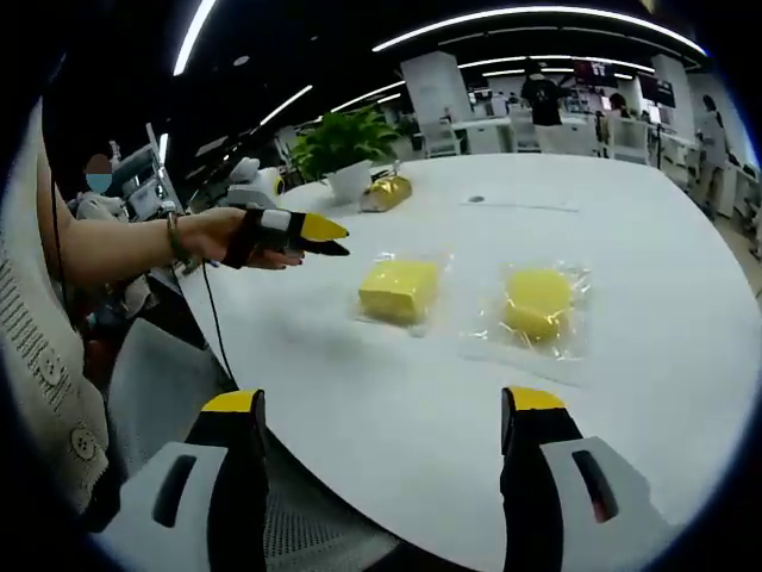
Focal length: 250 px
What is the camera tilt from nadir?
56°

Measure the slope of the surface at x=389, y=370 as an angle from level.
0°

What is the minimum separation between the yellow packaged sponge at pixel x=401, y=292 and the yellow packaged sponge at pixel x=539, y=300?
9.0 cm

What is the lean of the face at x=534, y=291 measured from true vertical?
80°

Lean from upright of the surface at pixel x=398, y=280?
89°

